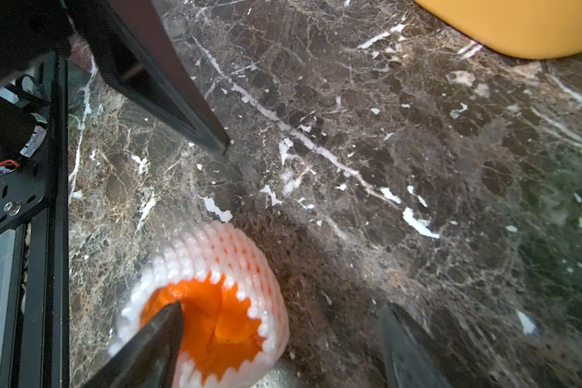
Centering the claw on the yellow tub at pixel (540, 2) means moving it 5.2 inches to the right and 4.1 inches up.
